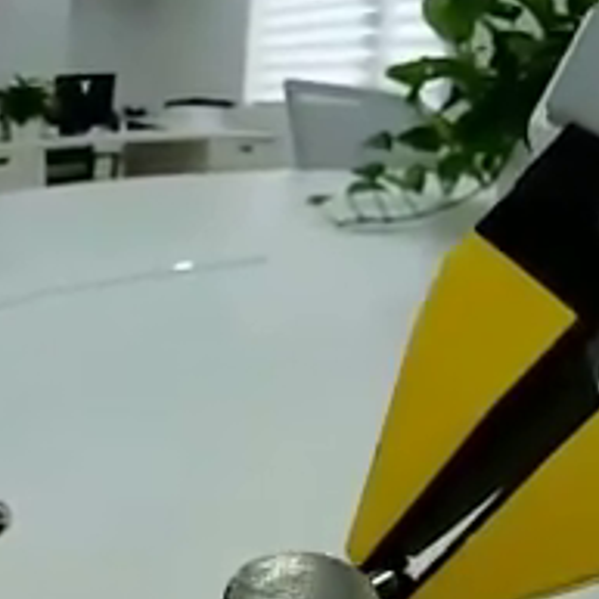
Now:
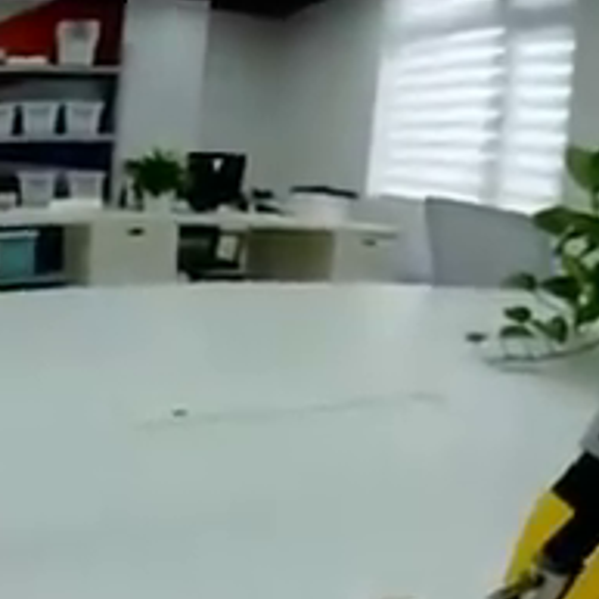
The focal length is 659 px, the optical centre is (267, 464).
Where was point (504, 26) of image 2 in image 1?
out of view
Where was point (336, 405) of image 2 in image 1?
[130, 278]
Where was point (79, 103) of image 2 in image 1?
out of view
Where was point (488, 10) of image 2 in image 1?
out of view
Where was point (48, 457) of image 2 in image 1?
out of view
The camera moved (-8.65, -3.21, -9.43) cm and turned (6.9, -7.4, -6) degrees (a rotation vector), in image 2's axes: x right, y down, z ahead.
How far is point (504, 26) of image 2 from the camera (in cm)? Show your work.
Match in image 1: out of view, so can't triangulate
Estimated depth ~ 288.5 cm
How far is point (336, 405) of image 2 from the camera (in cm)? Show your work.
Match in image 1: (130, 278)
Lens distortion: too large to triangulate
Estimated depth ~ 56.5 cm
